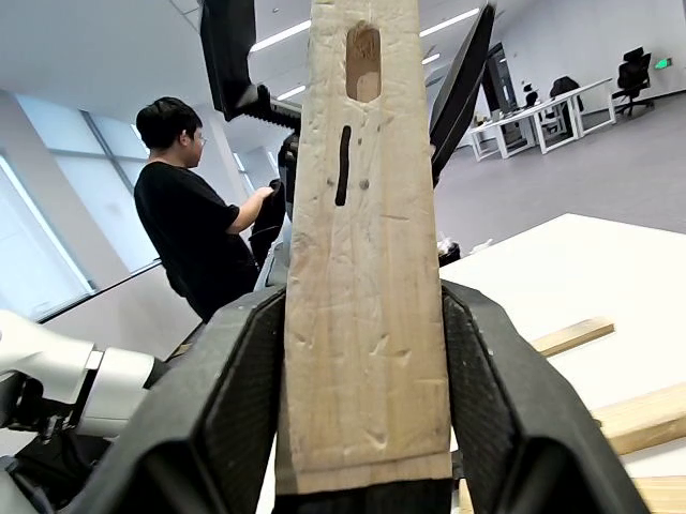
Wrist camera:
Question: Tell me how far into the scene the leg @ (370, 269) sits, measured from the camera.
A) 78 mm
B) 49 mm
C) 31 mm
D) 19 mm
Answer: A) 78 mm

Question: does the spot at (450, 290) sit closer to the lens than the spot at (563, 338) does
A) No
B) Yes
Answer: B) Yes

Question: Looking at this photo, what's the depth of the spot at (653, 414)?
A) 495 mm
B) 979 mm
C) 1936 mm
D) 251 mm
Answer: D) 251 mm

Question: Estimate the distance between the camera and the spot at (319, 34).
A) 167 mm
B) 520 mm
C) 295 mm
D) 95 mm
Answer: D) 95 mm

Question: How far into the scene is the spot at (369, 210), counting from the camera?
A) 380 mm
B) 176 mm
C) 81 mm
Answer: C) 81 mm

